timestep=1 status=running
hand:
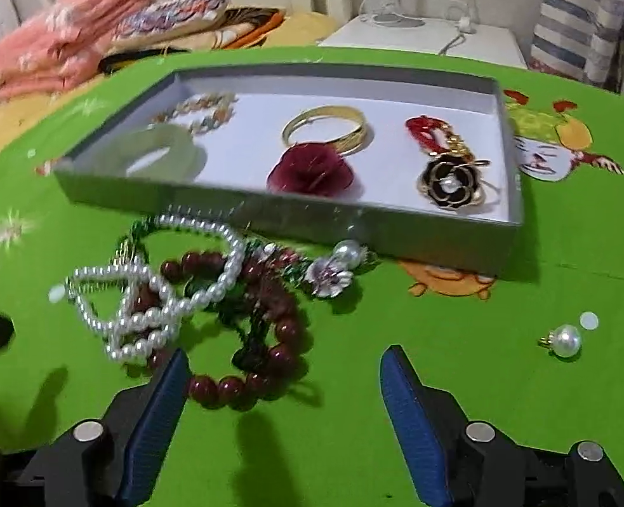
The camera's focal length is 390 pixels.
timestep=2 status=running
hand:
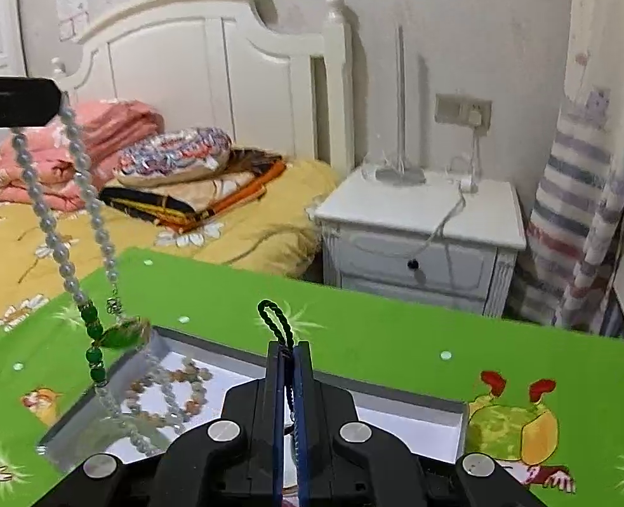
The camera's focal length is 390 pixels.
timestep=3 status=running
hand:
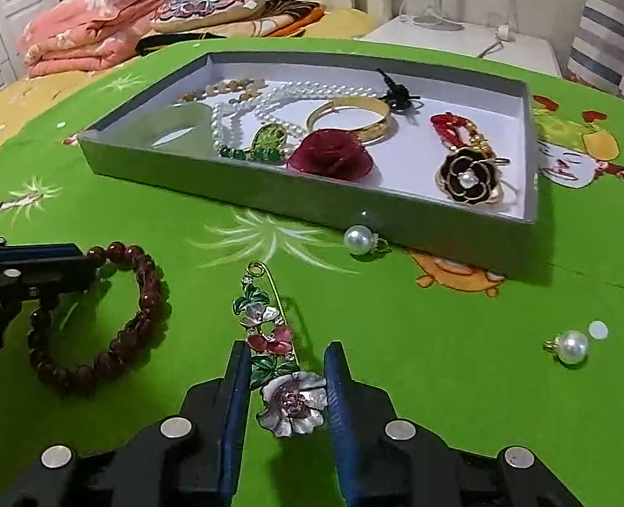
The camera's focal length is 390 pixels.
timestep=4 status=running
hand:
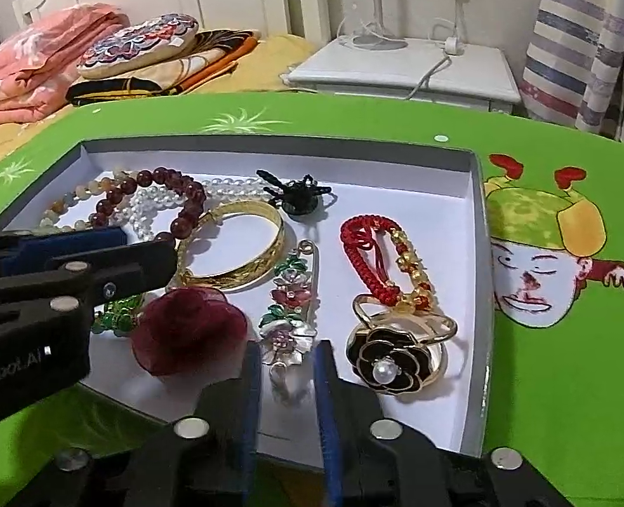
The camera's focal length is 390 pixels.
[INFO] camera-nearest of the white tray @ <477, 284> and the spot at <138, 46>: white tray @ <477, 284>
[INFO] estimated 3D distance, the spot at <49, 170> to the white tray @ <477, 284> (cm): 29.2
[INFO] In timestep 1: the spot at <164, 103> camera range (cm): 32.7
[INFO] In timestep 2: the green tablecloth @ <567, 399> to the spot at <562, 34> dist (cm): 106.6
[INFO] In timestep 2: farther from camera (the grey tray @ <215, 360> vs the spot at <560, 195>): spot at <560, 195>
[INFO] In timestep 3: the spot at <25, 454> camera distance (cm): 11.9
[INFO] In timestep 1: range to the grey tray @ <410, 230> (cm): 16.7
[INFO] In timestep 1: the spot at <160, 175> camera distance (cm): 23.2
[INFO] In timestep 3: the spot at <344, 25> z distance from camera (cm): 102.1
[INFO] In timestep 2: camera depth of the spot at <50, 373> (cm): 33.1
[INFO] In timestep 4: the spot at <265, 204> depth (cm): 21.0
